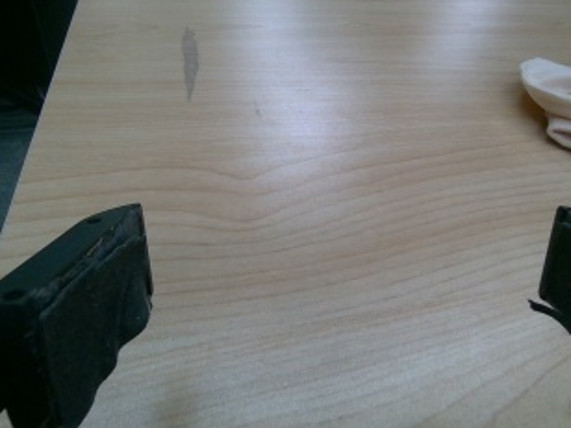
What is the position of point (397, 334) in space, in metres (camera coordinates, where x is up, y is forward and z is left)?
(-0.040, 0.131, -0.037)

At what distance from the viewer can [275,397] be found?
0.378 ft

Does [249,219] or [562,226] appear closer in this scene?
[562,226]

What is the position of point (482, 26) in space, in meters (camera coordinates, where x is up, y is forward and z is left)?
(0.156, 0.325, -0.164)

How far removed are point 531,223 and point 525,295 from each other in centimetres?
4.1

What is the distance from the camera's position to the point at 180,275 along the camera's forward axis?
141 millimetres

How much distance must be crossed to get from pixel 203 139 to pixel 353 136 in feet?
0.24

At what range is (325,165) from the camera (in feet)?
0.61

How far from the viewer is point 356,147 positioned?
0.20 metres

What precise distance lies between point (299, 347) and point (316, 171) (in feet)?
0.28

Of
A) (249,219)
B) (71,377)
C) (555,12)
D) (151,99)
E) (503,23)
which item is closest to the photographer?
(71,377)

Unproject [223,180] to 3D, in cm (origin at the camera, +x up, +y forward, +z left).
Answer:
(1.4, 17.5, 2.6)

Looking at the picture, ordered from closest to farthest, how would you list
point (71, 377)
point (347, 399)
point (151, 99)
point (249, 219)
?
1. point (71, 377)
2. point (347, 399)
3. point (249, 219)
4. point (151, 99)

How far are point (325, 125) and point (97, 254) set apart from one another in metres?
0.16

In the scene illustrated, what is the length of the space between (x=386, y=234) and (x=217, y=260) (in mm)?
67

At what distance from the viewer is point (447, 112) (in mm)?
228

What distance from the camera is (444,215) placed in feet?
0.56

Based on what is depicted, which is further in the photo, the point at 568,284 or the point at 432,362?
the point at 432,362

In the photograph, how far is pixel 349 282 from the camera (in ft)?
0.47

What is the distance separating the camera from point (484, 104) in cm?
23.7

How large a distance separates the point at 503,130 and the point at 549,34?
0.18m

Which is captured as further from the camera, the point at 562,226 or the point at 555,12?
the point at 555,12

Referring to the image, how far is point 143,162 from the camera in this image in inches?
7.04
